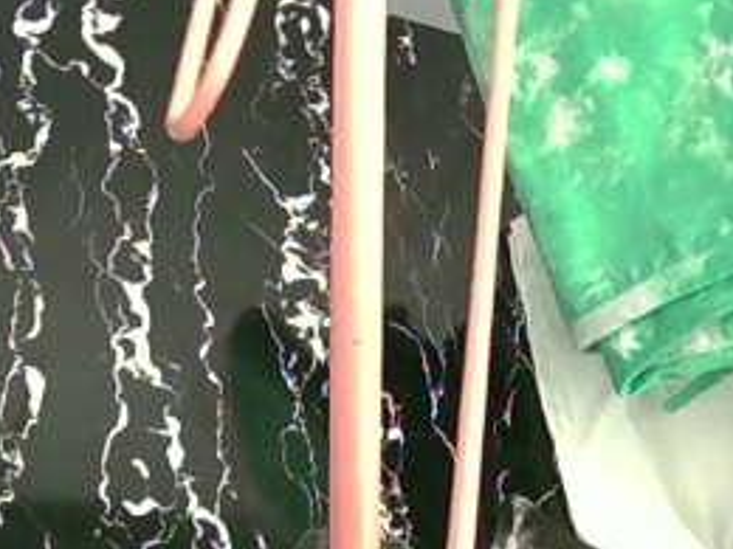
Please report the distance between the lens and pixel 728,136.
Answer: Approximately 47.6 centimeters.
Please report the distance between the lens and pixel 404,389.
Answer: Approximately 62.8 centimeters.
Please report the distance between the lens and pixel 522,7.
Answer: Approximately 55.3 centimeters.
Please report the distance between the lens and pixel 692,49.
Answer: Approximately 49.4 centimeters.
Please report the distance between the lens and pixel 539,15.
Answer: Approximately 54.6 centimeters.
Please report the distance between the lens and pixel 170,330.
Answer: Approximately 58.5 centimeters.
